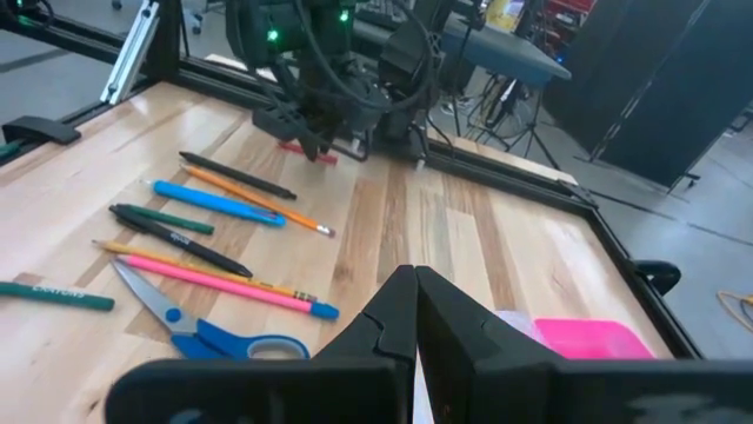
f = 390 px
Query: Suppose a toy car drives from the green pen at column 42, row 293 straight to the photo's left side. Does it have to cross the middle of the photo?
Result: no
Query: If y increases upward from the bottom of the image, is the y of the black pen at column 132, row 219 minus the y of the green pen at column 42, row 293 positive or negative?
Result: positive
Query: Would the green pen at column 42, row 293 mostly fit inside a crop of the image's right half?
Result: no
